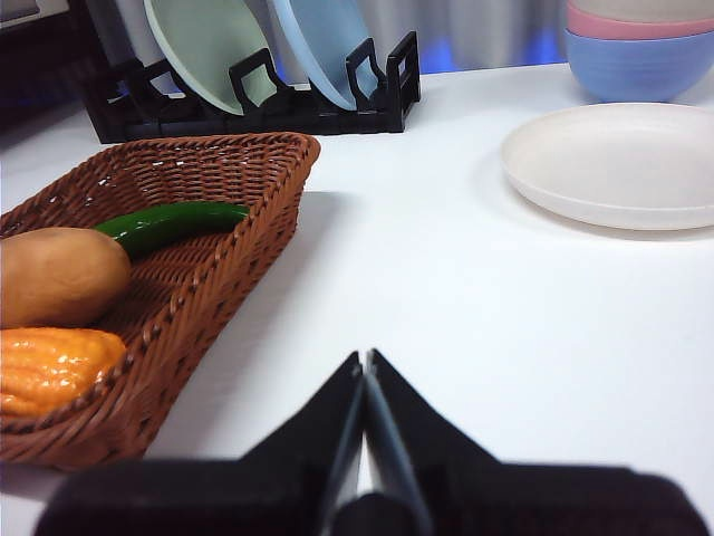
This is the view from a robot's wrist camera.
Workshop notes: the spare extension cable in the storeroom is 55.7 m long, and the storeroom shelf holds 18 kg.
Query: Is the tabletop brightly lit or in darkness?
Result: The tabletop is brightly lit.
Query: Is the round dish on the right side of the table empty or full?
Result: The round dish is empty.
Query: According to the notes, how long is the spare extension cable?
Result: The spare extension cable is 55.7 m long.
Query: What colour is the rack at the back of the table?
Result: The rack is black.
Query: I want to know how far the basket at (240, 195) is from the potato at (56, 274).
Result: 177mm.
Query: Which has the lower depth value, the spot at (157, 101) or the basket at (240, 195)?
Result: The basket at (240, 195).
